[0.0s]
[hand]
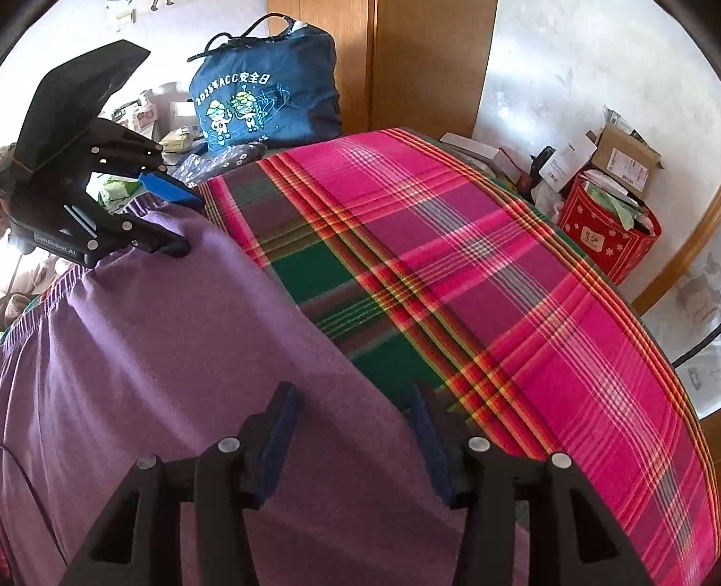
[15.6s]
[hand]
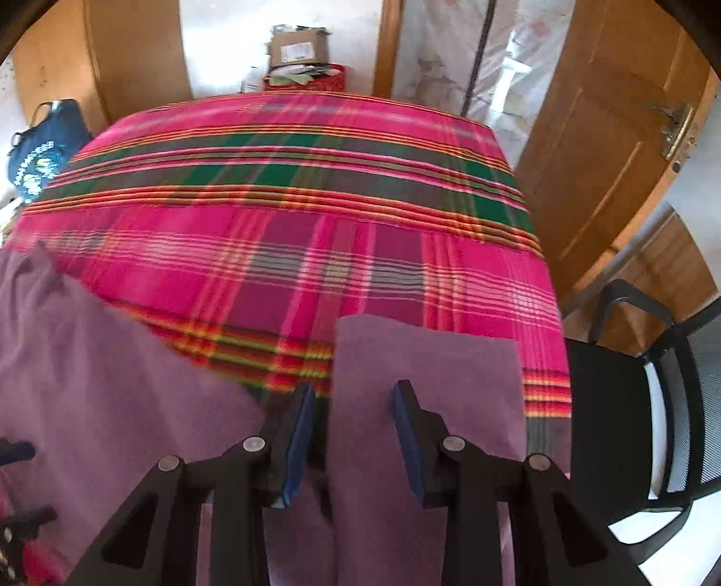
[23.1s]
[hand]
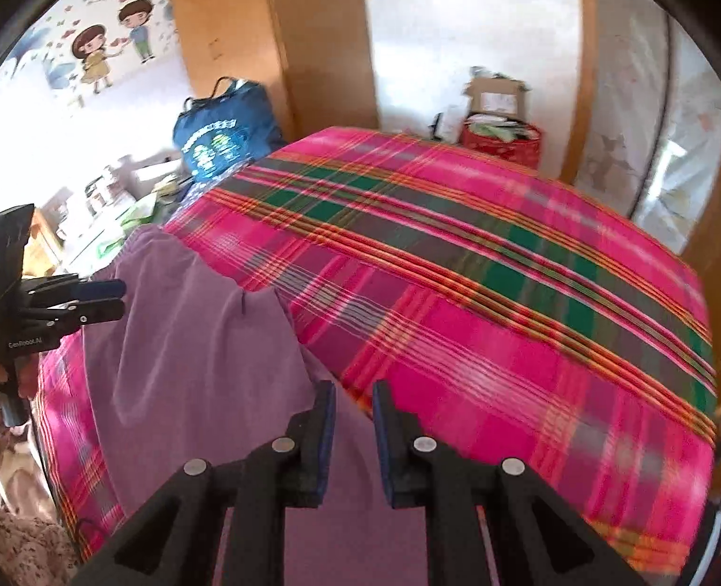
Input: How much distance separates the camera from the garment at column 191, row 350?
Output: 191 mm
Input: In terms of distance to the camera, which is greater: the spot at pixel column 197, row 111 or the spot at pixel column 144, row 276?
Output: the spot at pixel column 197, row 111
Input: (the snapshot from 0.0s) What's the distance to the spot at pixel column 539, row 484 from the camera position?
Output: 57 mm
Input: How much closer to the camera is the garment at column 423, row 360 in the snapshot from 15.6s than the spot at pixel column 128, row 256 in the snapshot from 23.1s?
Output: 133 mm
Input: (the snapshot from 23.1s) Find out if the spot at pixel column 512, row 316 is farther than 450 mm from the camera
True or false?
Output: false
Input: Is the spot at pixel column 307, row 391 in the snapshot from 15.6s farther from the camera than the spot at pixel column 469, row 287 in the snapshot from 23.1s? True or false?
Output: false
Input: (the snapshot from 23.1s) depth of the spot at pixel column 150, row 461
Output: 137 mm
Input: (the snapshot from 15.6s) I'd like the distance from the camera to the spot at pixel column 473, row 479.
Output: 58 mm
